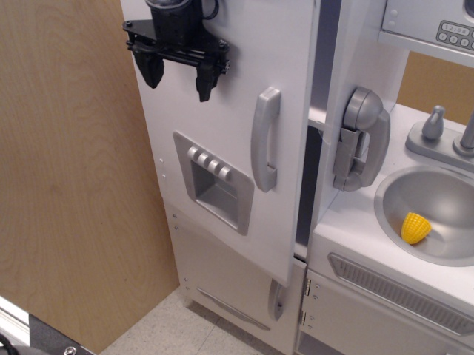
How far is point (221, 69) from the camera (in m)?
0.42
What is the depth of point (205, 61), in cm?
41.5
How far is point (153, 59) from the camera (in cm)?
44.5
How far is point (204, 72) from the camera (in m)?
0.42
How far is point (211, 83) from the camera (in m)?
0.43
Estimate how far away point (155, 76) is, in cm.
46.0
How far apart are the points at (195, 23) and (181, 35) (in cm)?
2.8
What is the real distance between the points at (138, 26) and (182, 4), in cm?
7.1
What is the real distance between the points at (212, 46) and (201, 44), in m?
0.01
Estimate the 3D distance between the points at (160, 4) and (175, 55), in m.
0.07
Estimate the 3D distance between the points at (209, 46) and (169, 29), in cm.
3.7
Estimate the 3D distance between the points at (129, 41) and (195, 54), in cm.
6.7
